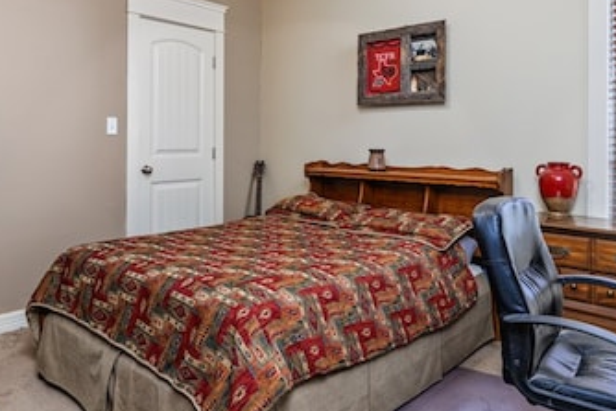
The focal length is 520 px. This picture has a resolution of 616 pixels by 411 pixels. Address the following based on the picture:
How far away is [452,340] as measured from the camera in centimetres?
278

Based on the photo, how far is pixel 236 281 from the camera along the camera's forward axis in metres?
2.05

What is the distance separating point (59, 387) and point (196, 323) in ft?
3.64

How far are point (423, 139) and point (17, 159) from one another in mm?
2679

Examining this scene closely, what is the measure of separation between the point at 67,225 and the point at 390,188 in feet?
7.37

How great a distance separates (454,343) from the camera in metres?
2.79

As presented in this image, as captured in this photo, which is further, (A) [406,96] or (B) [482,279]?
(A) [406,96]

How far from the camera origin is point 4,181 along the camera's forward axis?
3.09 m

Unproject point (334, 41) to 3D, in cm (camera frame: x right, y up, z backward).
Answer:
(21, 133, -406)

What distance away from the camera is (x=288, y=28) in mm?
4370

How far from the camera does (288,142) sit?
4.49m

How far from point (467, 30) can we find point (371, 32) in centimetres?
73

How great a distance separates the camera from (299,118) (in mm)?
4374

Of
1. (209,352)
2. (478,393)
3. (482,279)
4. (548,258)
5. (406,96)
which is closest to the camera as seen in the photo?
(209,352)

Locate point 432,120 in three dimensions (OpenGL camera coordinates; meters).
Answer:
(0.86, 0.61, -3.64)

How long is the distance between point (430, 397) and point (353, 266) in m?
0.74

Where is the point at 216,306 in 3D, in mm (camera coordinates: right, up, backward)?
(-318, -338, -1832)

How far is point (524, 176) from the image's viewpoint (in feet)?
10.8

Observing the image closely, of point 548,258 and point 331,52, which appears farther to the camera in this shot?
point 331,52

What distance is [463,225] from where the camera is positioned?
9.86ft

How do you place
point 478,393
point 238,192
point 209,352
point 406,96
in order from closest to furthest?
point 209,352
point 478,393
point 406,96
point 238,192

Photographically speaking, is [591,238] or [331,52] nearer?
[591,238]

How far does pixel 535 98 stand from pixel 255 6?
8.38 feet
